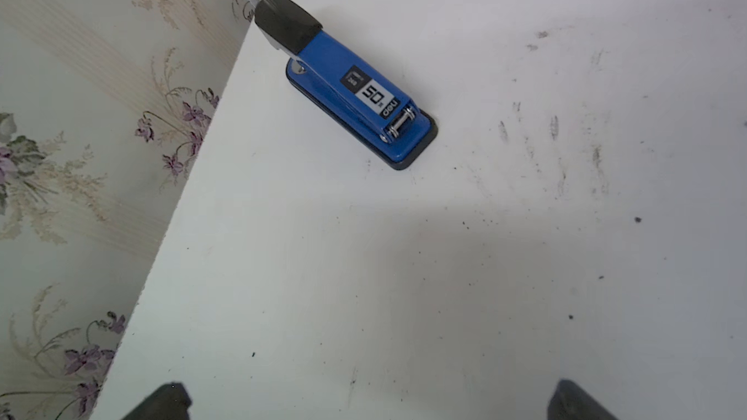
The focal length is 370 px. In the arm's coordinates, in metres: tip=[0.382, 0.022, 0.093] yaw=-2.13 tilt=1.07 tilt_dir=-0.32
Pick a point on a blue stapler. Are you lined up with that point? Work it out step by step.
Blue stapler: pixel (348, 92)
Where the gripper would land if lowered straight down: (445, 412)
Error right in the image ≈ -0.028 m
Error up in the image ≈ 0.147 m
Image right, in the arm's axes = (cos(yaw), sin(yaw)) = (cos(-2.13), sin(-2.13)) = (-0.531, -0.848)
Image up, in the arm's axes = (-sin(yaw), cos(yaw)) = (0.848, -0.531)
Move = error right · image right + error up · image up = -0.028 · (-0.531, -0.848) + 0.147 · (0.848, -0.531) = (0.140, -0.054) m
New position = tip + move = (0.382, 0.022) + (0.140, -0.054) = (0.522, -0.032) m
Length of the move = √(0.140² + (-0.054)²) = 0.150 m
Lined up (within 0.02 m)? 0.150 ≥ 0.02, so no
